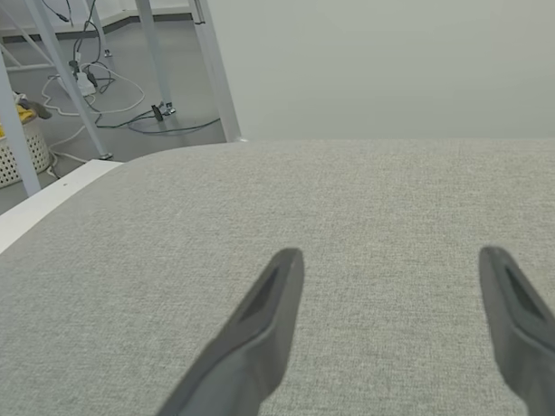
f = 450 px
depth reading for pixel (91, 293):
31.0cm
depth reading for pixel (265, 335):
7.9cm
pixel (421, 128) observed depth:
65.5cm
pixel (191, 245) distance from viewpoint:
32.7cm
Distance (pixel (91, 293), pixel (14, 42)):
323.6cm
